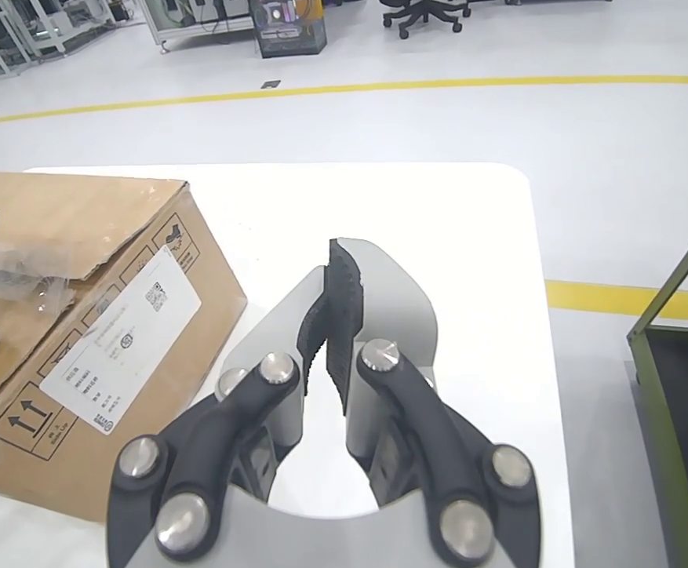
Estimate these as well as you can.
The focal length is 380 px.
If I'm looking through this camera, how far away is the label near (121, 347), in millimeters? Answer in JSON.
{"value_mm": 265}
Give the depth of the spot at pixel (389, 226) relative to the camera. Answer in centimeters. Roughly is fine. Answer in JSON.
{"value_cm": 47}
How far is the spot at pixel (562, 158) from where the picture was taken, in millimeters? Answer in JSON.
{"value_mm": 1482}
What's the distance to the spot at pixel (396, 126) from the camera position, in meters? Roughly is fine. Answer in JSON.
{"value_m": 1.80}
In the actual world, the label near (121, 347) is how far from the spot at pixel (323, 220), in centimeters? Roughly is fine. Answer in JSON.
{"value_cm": 30}
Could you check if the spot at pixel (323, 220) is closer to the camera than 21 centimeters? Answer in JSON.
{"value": false}
